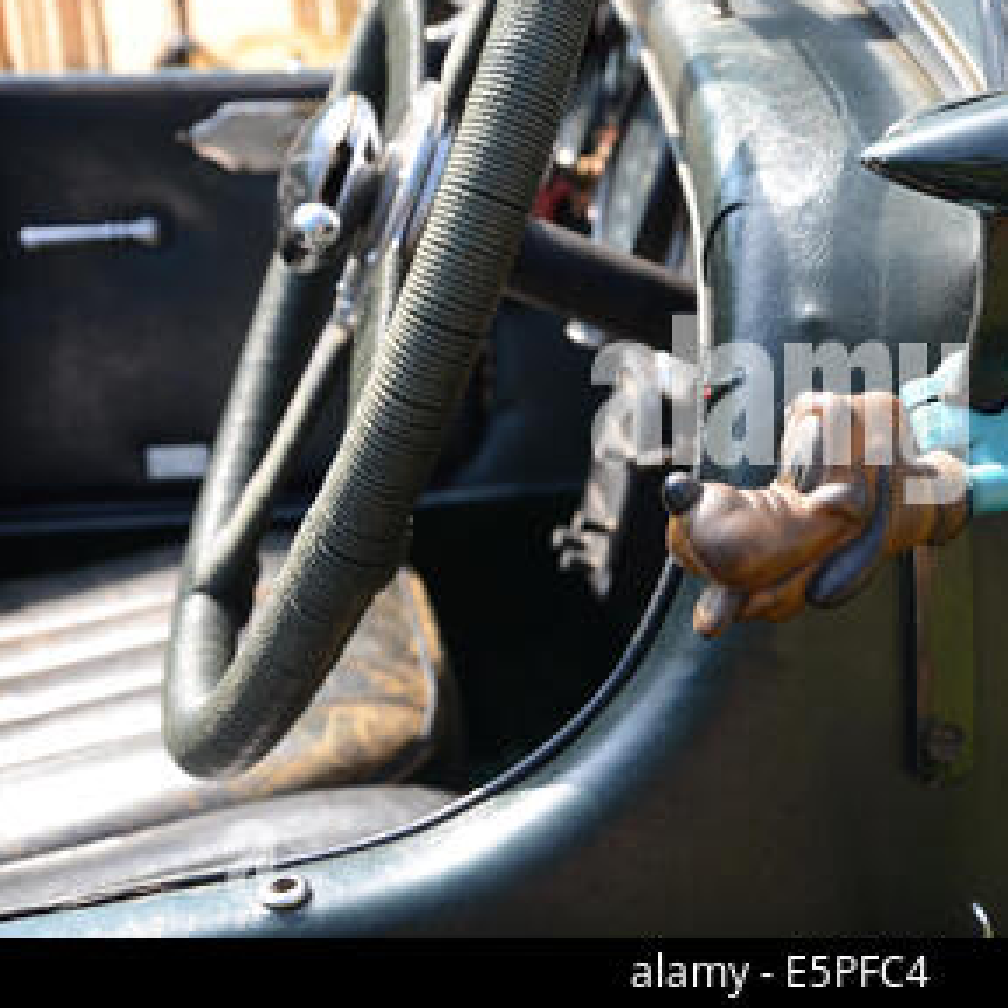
What's the real length of the chrome lever near 92,236, longest dimension, in cm? Just the number.
9

What distance is the chrome lever near 92,236 from the camera at, in cm? Just the number.
182

